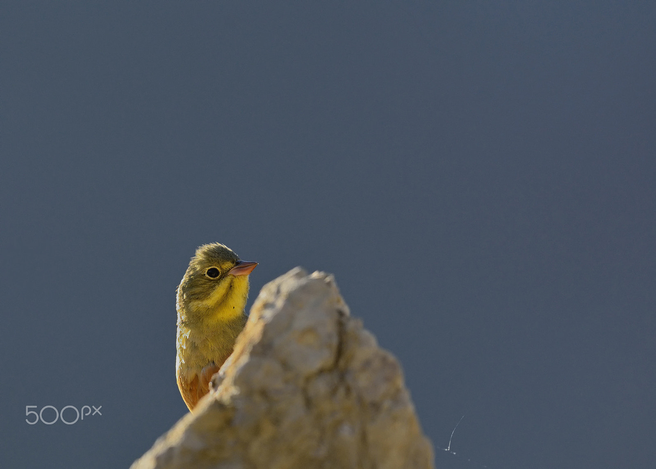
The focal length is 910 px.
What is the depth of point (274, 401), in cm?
24.0
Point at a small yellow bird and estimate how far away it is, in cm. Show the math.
Position in the image: (208, 316)
Opposite edges: (189, 409), (224, 246)
Size in pixels = √((224 − 189)² + (409 − 246)²) = 167 px
Actual size ≈ 7.5 cm
Depth = focal length × actual size / size in pixels = 910 × 7.5 / 167 = 40.9 cm
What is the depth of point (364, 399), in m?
0.240
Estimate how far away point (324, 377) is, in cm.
24.2
